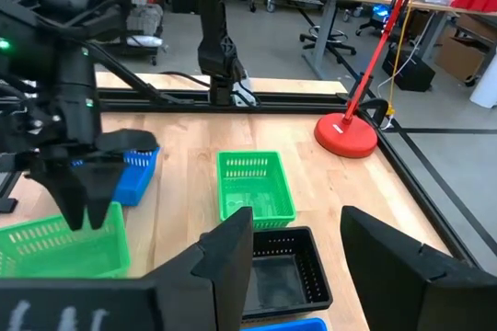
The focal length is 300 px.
Q1. Move the end effector until it points at the loose green basket located at (56, 247) — how far in each direction, sideways and vertical, in cm?
A1. That's 30.6 cm to the left and 19.4 cm down.

Q2. State the distance between the gripper fingertips and the black basket located at (281, 270). In cm, please.
A2. Close to 34.8 cm.

Q3. Quick check: fingertips to the loose green basket located at (56, 247), along the approach axis, how far, in cm?
A3. That'd be 24.7 cm.

